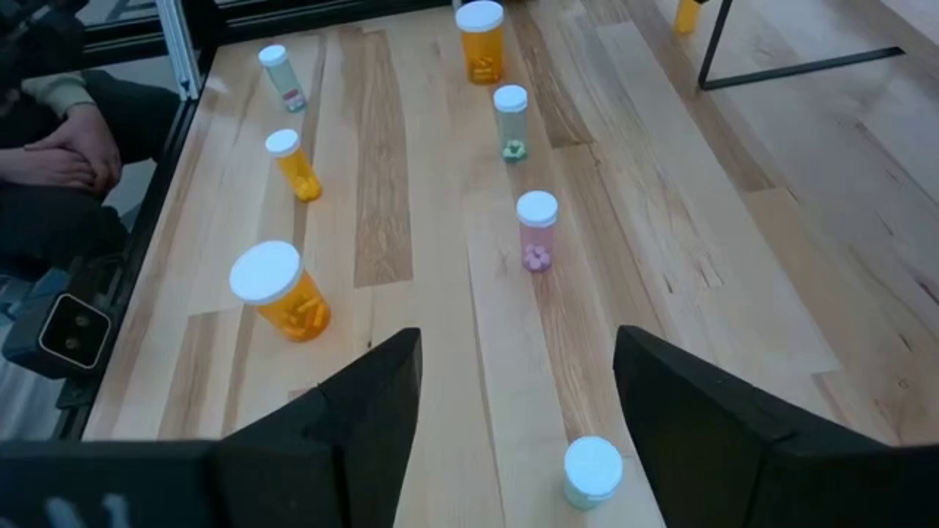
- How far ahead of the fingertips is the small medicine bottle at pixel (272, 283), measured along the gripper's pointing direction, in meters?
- 0.17 m
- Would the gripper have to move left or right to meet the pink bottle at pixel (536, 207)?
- right
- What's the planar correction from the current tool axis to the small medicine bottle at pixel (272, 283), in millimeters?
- left by 137 mm, down by 57 mm
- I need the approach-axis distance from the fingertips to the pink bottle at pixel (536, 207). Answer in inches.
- 8 in
